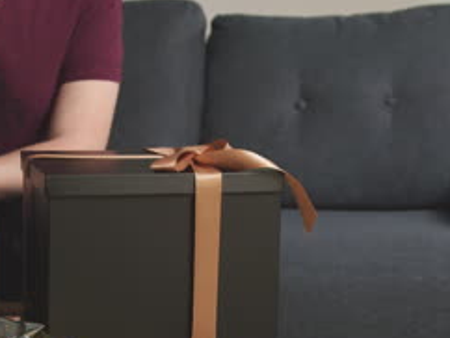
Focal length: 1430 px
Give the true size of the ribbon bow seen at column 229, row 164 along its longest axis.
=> approximately 0.18 m
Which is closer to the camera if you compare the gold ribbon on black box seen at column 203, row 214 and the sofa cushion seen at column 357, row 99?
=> the gold ribbon on black box
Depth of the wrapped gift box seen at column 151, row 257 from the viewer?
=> approximately 1.45 m
